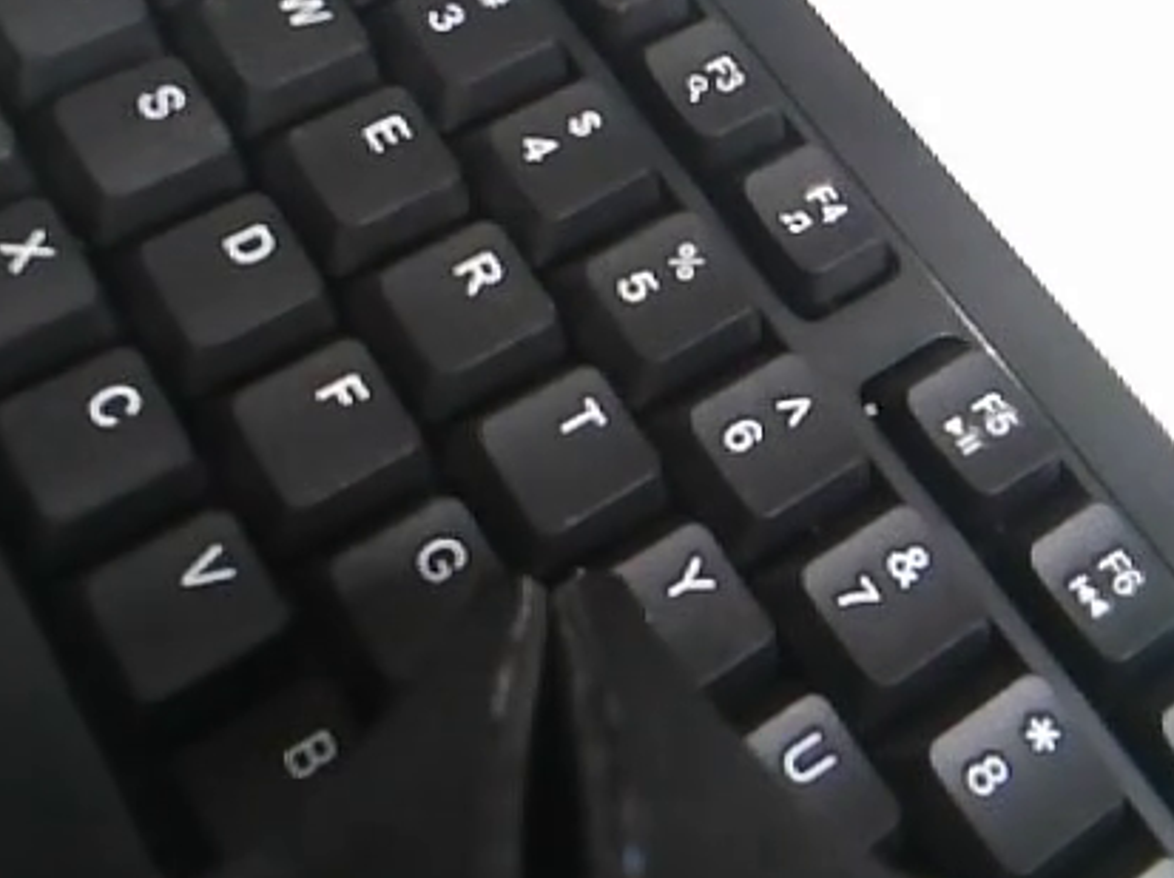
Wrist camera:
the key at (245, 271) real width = 1.7 cm
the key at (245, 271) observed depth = 13.9 cm
